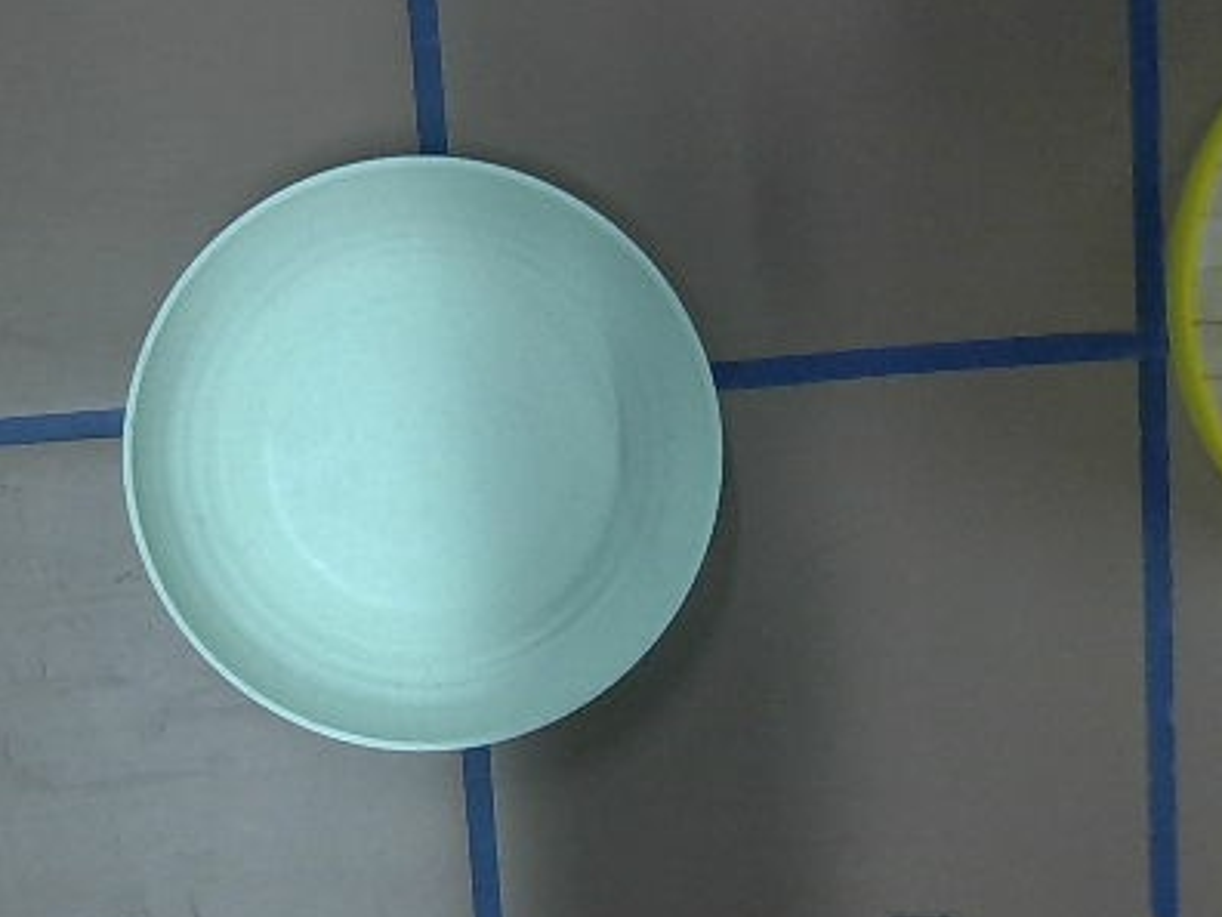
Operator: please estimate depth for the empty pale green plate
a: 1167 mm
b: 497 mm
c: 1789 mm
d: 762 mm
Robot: b
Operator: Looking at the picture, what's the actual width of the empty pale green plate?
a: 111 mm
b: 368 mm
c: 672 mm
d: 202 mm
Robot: d
